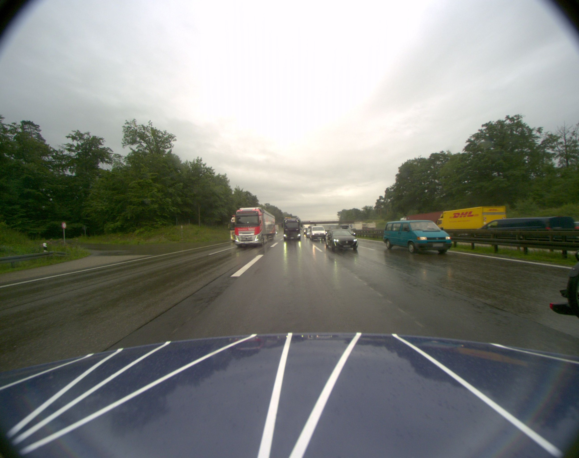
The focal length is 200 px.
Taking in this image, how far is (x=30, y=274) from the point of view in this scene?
9985 millimetres

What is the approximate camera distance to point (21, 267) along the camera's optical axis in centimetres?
1128

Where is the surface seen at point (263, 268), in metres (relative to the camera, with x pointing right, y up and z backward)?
(-1.20, -1.63, -8.98)

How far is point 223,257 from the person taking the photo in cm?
1334

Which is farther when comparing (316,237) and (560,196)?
(560,196)

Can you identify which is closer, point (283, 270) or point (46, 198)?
point (283, 270)

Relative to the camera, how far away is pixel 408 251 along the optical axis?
1163cm

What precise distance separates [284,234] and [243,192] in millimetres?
44099

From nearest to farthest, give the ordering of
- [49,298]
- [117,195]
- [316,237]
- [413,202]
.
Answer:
[49,298], [316,237], [117,195], [413,202]

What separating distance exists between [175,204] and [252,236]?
2409 cm

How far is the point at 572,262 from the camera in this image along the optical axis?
2.32m

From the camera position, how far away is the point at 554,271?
2.35 meters

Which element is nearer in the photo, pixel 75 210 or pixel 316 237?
pixel 316 237

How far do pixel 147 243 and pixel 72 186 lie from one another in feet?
119

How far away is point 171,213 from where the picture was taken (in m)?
35.2

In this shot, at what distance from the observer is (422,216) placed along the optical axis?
41.3m

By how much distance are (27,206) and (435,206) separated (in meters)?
103

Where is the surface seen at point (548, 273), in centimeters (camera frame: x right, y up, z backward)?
(287, -47, -227)

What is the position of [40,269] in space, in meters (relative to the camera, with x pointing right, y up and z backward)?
(-14.09, -2.14, -11.45)

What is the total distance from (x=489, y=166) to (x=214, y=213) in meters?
61.4

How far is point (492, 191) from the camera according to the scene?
45509mm

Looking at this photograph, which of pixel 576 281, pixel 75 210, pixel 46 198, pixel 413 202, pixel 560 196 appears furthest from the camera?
pixel 413 202

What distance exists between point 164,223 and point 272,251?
26.6 meters
